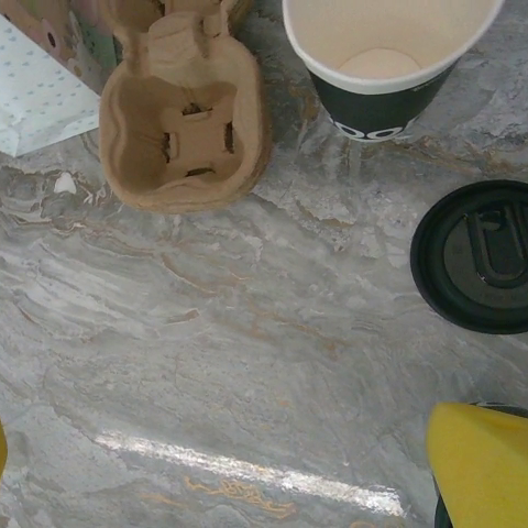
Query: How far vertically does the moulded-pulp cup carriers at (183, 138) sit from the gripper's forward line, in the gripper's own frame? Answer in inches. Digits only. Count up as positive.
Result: 0.9
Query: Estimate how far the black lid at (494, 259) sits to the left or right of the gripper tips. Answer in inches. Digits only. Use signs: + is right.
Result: 6.1
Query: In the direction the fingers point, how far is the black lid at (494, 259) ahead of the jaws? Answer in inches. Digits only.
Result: 5.7
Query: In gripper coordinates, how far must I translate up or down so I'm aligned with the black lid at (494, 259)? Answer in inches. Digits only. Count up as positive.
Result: -1.0
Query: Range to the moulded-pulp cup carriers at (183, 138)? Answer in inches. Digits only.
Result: 11.9
